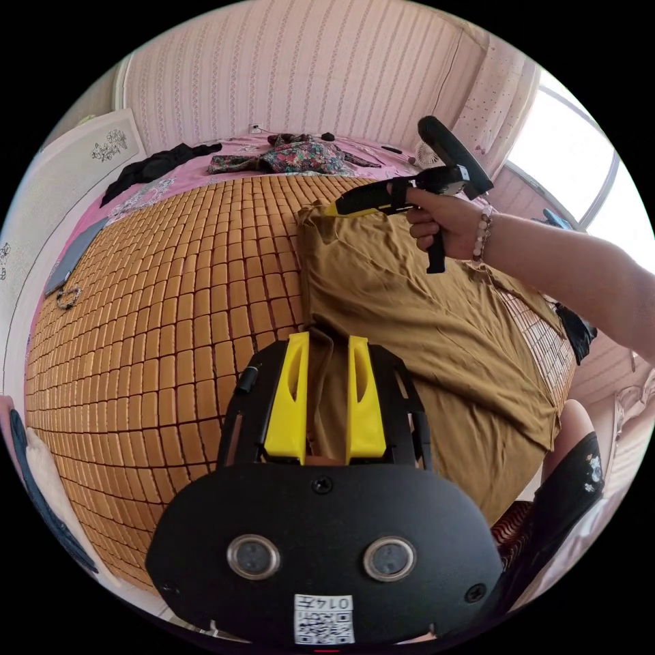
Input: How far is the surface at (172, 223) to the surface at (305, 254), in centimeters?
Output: Around 31.5 cm
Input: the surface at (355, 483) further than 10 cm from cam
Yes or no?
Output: No
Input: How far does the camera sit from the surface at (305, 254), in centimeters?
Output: Around 26.3 cm
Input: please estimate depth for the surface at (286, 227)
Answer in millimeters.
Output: Around 295 mm
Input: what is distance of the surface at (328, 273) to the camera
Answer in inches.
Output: Around 10.1 in
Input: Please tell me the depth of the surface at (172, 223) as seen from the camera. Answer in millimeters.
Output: Around 278 mm
